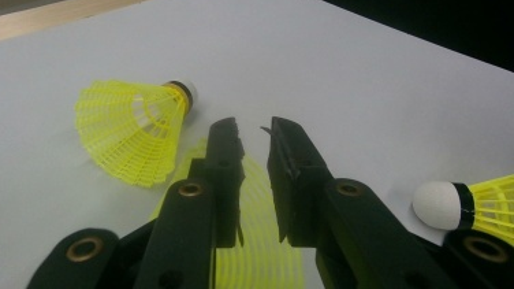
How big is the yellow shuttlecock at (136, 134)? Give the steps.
Physical size ≈ 5.9 cm
Endpoints: (136, 84), (136, 184)
Size in pixels = 184 - 84 = 100 px
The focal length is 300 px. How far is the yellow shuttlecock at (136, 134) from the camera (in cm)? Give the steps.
Distance from the camera = focal length × physical size / size in pixels = 300 × 5.9 / 100 = 17.7 cm
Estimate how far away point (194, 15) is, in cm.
33.9
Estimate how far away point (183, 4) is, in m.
0.357
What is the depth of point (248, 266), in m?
0.149
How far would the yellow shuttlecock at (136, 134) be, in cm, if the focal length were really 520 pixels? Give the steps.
Distance from the camera = focal length × physical size / size in pixels = 520 × 5.9 / 100 = 30.7 cm
